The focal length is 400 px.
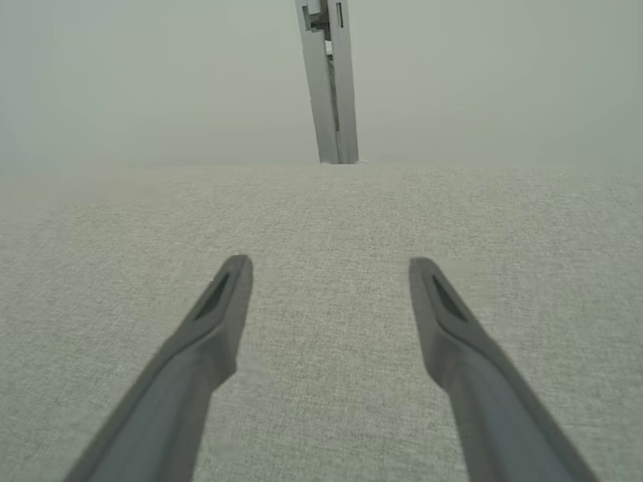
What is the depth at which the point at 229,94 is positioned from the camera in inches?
28.41

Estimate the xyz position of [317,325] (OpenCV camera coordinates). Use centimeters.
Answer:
(-0.2, 5.0, 23.5)

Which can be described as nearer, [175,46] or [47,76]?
[175,46]

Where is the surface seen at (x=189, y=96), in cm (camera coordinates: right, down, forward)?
(-24.9, -27.3, 73.9)

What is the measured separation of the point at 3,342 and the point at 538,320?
13.32 inches

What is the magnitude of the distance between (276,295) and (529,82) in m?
0.564

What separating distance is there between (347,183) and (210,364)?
12.61 inches

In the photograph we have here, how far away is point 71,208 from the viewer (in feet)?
1.365

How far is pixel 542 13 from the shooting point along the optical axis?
21.64 inches

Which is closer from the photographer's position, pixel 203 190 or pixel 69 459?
pixel 69 459

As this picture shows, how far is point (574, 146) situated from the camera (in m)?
0.643

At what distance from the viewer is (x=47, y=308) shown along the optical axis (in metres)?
0.282

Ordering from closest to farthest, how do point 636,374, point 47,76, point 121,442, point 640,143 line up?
point 121,442 < point 636,374 < point 640,143 < point 47,76

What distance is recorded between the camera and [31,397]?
224mm

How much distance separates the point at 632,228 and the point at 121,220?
422mm

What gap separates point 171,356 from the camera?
0.249 feet

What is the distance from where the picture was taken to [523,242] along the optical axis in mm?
276

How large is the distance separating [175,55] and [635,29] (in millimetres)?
718

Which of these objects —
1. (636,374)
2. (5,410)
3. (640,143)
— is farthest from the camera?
(640,143)

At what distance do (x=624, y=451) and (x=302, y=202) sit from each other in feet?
0.888

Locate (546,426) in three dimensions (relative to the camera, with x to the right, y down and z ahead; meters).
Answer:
(0.035, 0.029, 0.062)

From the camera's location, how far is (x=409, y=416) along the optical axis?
187 mm

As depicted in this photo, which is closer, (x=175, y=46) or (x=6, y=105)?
(x=175, y=46)
